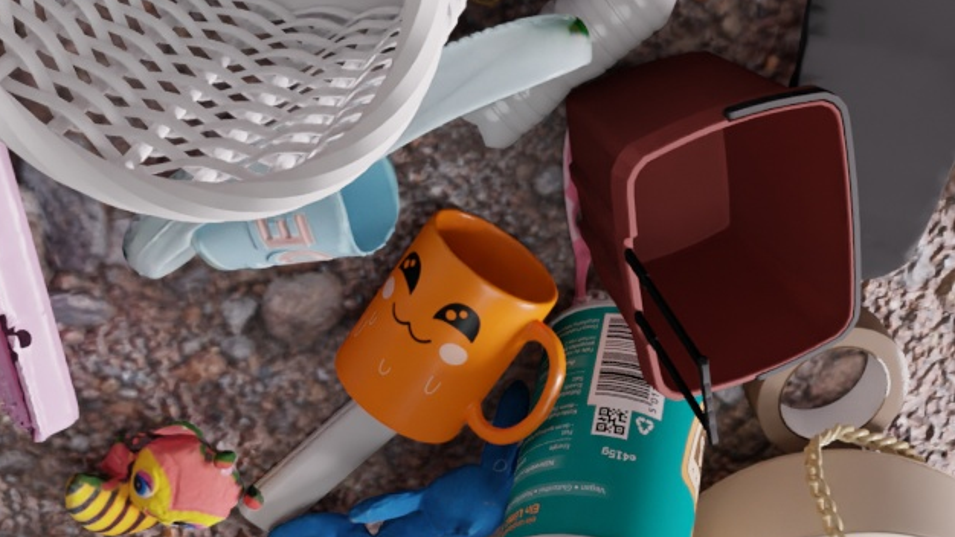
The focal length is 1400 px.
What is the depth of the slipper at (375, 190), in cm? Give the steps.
Edges: (142, 276), (588, 28)
Physical span across the line of sight ≈ 23.3 cm
Span in pixels = √((588 - 142)² + (276 - 28)²) = 510 px
Depth = focal length × physical span / span in pixels = 1400 × 23.3 / 510 = 64.0 cm
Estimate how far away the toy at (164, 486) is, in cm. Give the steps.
Edges: (65, 491), (236, 472)
Physical span across the line of sight ≈ 9.4 cm
Span in pixels = √((236 - 65)² + (491 - 472)²) = 172 px
Depth = focal length × physical span / span in pixels = 1400 × 9.4 / 172 = 76.5 cm
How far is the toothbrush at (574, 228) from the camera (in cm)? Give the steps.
Edges: (568, 135), (584, 300)
Physical span across the line of sight ≈ 9.0 cm
Span in pixels = √((584 - 568)² + (300 - 135)²) = 166 px
Depth = focal length × physical span / span in pixels = 1400 × 9.0 / 166 = 75.9 cm
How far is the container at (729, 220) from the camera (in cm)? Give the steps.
Edges: (710, 54), (710, 436)
Physical span across the line of sight ≈ 17.9 cm
Span in pixels = 436 - 54 = 382 px
Depth = focal length × physical span / span in pixels = 1400 × 17.9 / 382 = 65.6 cm
